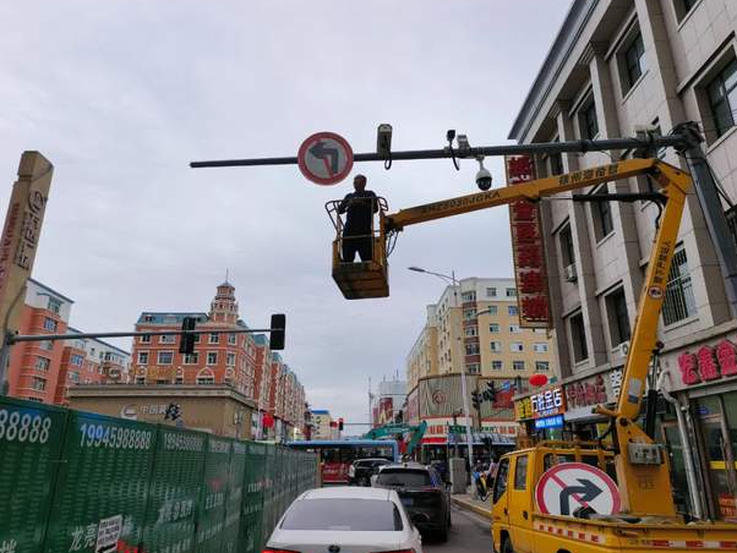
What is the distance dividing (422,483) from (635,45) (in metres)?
15.8

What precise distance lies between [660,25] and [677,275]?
7593 millimetres

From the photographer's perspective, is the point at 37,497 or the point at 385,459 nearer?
the point at 37,497

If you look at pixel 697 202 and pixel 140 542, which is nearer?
pixel 140 542

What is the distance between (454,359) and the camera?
3089 inches

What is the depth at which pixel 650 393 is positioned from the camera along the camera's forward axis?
760 centimetres

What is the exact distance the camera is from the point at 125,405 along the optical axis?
62.6 meters

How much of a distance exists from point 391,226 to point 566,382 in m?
15.5

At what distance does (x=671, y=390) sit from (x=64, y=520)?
14759 millimetres

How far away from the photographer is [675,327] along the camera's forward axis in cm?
1457

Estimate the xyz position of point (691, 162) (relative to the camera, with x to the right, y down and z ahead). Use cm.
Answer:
(484, -172, 771)

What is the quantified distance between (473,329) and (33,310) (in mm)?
64040

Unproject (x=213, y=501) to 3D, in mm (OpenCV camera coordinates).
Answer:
(-1998, 2901, 6687)

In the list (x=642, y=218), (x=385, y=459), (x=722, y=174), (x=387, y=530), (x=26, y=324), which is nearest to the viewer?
(x=387, y=530)

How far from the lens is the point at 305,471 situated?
62.8 ft

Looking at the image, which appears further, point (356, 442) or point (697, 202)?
point (356, 442)

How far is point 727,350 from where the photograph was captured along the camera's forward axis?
11.6m

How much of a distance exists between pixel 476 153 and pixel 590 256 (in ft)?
47.0

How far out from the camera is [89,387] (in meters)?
63.4

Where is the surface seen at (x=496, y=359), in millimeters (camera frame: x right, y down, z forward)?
(18476, 11924, 74429)

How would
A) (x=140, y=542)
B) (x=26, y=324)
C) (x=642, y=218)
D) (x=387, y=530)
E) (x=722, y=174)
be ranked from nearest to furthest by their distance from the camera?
1. (x=140, y=542)
2. (x=387, y=530)
3. (x=722, y=174)
4. (x=642, y=218)
5. (x=26, y=324)

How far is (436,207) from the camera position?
8.34m

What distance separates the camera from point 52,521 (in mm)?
3235
